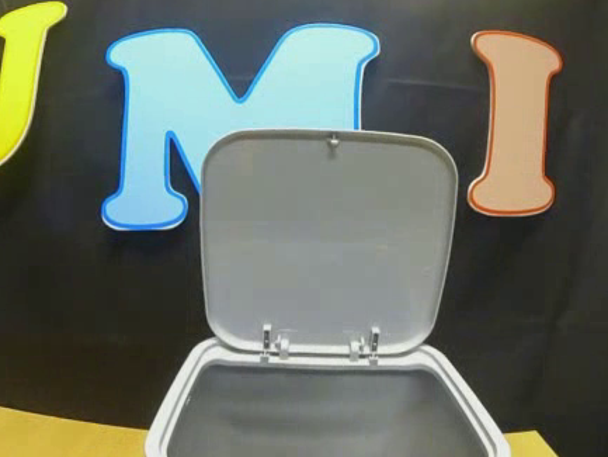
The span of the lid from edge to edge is 7.5 inches.
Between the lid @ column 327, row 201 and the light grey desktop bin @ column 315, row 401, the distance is 7.8 inches.
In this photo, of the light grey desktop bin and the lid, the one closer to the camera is the lid.
